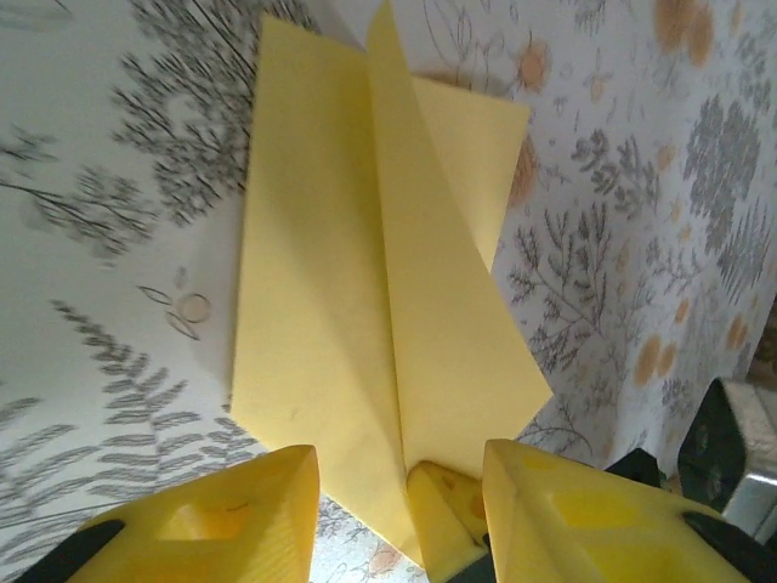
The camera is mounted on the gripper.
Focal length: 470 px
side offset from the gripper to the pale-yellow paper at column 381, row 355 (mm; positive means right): -6
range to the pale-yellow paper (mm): 159
